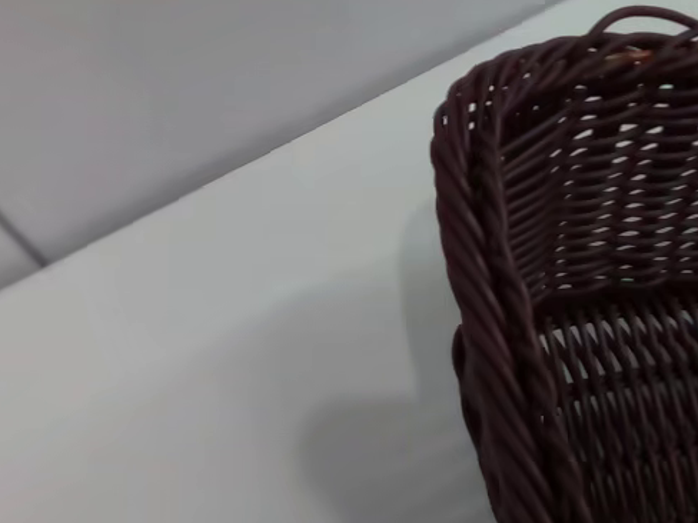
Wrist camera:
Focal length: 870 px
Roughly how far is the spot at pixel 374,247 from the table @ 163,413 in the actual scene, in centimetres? 12
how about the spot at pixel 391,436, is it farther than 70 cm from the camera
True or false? False
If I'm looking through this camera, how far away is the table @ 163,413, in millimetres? 373
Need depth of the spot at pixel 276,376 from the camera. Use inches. 15
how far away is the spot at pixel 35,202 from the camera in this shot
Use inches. 16
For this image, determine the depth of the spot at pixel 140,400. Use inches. 15
